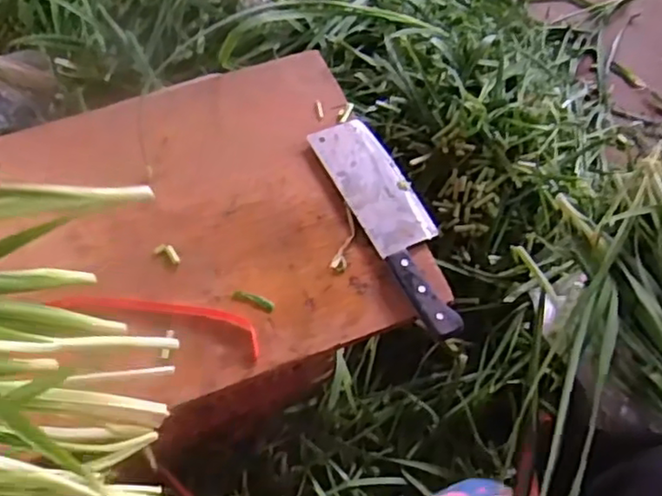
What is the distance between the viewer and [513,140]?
0.873 m

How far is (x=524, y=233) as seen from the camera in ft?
2.915

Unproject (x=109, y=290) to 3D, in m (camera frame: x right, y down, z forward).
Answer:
(-0.215, 0.042, 0.637)

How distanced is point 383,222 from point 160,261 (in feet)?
0.751

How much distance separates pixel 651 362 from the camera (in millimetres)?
539

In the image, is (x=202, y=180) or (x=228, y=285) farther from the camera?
(x=202, y=180)

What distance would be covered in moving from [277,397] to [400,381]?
6.63 inches

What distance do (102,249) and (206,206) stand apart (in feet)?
0.371

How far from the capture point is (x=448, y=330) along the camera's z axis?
1.977 ft

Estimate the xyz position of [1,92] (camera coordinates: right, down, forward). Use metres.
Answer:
(-0.486, -0.229, 0.982)

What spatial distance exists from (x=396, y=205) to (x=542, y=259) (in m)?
0.293

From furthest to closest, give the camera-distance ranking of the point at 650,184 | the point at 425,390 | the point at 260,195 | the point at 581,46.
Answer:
the point at 581,46 > the point at 425,390 > the point at 260,195 > the point at 650,184

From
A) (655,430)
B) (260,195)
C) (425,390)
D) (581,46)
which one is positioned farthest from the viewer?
(581,46)

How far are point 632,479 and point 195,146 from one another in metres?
0.543

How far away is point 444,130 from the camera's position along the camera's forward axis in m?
0.858

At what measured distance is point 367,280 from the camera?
0.647m

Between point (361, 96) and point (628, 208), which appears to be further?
point (361, 96)

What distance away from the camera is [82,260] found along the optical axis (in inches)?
25.92

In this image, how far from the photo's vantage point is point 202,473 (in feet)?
2.632

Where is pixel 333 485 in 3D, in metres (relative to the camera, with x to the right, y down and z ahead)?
(0.003, 0.291, 0.790)

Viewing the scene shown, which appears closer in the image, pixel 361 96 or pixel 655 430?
pixel 655 430

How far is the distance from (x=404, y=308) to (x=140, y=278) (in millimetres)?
262

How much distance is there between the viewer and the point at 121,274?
0.649m
